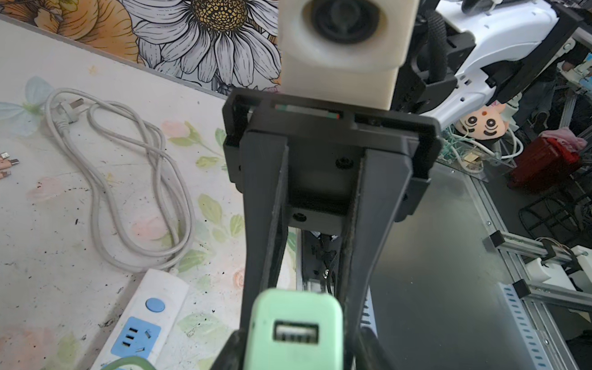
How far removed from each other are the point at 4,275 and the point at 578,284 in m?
1.113

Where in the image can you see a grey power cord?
(95,177)

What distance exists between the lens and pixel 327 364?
0.077 metres

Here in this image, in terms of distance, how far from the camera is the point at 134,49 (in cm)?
63.4

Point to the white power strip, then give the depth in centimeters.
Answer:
(134,335), 31.5 centimeters

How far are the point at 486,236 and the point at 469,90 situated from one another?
0.471 meters

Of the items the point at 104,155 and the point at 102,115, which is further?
the point at 102,115

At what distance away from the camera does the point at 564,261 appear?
29.91 inches

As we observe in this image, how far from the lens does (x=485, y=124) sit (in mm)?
782

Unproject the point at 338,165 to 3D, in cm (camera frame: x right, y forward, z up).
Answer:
(1.9, 13.7, 0.8)

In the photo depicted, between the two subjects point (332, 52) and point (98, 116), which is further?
point (98, 116)

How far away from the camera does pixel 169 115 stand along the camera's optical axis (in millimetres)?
541

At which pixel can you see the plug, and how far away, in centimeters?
[293,363], 7.7 centimeters

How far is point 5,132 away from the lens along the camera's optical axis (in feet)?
1.349

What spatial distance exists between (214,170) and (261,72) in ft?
0.891

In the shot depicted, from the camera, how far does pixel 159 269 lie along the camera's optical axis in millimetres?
376

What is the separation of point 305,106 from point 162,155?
386mm

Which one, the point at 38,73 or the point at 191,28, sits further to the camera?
the point at 191,28

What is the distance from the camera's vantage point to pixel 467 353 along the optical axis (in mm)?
496

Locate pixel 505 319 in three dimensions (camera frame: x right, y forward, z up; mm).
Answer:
(397, 576, -237)
